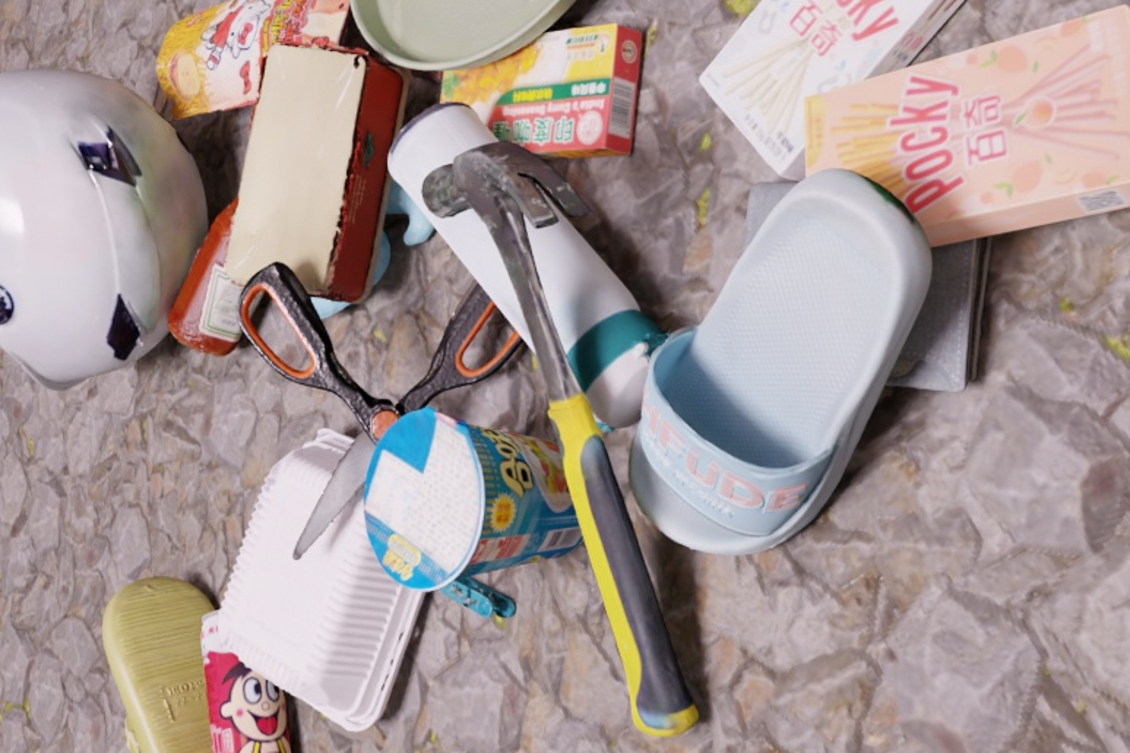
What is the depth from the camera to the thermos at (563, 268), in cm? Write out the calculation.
Edge pixels: (407, 121), (640, 407)
Real size across the line of sight ≈ 21.7 cm
Size in pixels = sqrt((640 - 407)^2 + (407 - 121)^2) = 369 px
Focal length ≈ 1340 px
Depth = focal length * real size / size in pixels = 1340 * 21.7 / 369 = 78.8 cm
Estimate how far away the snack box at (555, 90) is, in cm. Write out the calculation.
Edge pixels: (439, 94), (638, 92)
Real size across the line of sight ≈ 12.7 cm
Size in pixels = sqrt((638 - 439)^2 + (94 - 92)^2) = 199 px
Depth = focal length * real size / size in pixels = 1340 * 12.7 / 199 = 85.5 cm
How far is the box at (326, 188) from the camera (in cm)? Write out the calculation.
Edge pixels: (357, 50), (311, 295)
Real size across the line of sight ≈ 16.7 cm
Size in pixels = sqrt((357 - 311)^2 + (295 - 50)^2) = 249 px
Depth = focal length * real size / size in pixels = 1340 * 16.7 / 249 = 89.9 cm
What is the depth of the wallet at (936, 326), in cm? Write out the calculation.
Edge pixels: (745, 245), (981, 318)
Real size across the line of sight ≈ 12.3 cm
Size in pixels = sqrt((981 - 745)^2 + (318 - 245)^2) = 247 px
Depth = focal length * real size / size in pixels = 1340 * 12.3 / 247 = 66.7 cm
